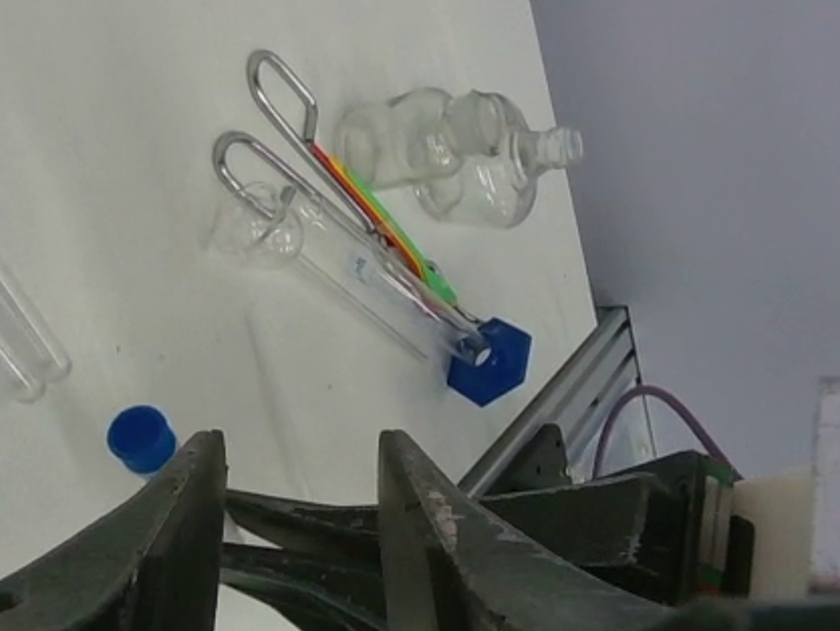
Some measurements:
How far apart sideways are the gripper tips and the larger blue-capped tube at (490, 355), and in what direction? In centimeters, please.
right: 10.9

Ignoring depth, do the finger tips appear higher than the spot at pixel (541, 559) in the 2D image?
yes

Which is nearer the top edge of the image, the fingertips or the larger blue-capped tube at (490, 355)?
the larger blue-capped tube at (490, 355)

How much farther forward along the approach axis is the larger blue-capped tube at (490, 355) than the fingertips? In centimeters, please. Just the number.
20.7

